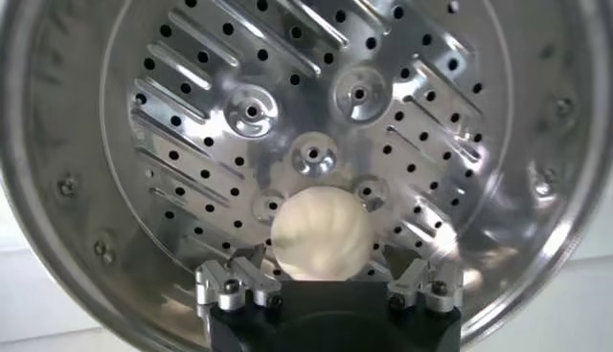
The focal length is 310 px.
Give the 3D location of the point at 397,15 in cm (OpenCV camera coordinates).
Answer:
(5.2, -9.7, 18.7)

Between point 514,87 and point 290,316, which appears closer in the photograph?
point 290,316

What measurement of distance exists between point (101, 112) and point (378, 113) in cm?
17.8

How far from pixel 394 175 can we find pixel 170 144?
0.522ft

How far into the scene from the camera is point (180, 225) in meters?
0.24

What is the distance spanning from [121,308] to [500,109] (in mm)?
275

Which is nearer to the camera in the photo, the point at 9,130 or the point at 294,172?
the point at 9,130

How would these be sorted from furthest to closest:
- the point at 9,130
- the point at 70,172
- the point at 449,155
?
the point at 449,155 → the point at 70,172 → the point at 9,130

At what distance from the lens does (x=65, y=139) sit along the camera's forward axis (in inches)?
6.89

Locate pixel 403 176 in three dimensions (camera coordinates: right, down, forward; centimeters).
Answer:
(6.9, -0.1, 23.1)

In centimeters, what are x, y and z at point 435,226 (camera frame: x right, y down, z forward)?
(10.1, 3.9, 25.1)

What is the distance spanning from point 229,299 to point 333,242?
0.345ft

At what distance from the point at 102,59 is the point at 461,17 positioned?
215mm

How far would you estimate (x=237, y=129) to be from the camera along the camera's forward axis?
0.21 meters

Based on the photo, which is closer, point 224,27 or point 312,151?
point 224,27

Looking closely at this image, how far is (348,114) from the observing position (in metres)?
0.21

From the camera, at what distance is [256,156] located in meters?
0.22

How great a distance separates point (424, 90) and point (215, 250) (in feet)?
0.65

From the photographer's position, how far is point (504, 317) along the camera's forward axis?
19.8 centimetres

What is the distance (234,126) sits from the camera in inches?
8.29

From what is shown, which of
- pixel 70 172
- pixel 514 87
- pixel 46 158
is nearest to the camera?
pixel 46 158

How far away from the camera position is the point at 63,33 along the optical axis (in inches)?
5.89

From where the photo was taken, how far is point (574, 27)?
0.14 meters
